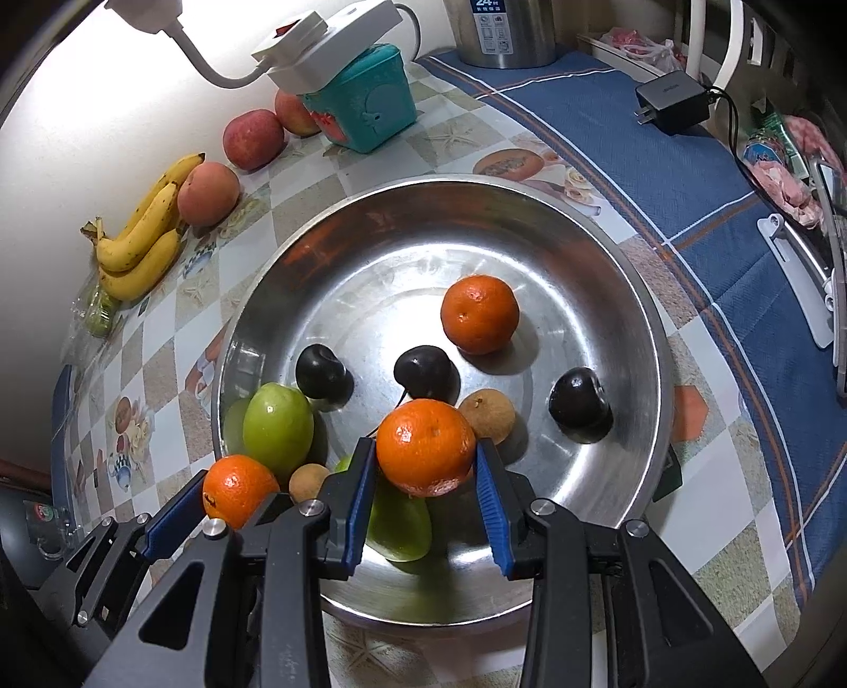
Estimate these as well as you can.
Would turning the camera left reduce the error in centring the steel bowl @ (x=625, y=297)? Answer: No.
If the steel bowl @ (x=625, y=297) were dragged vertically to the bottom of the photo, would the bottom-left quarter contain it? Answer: No.
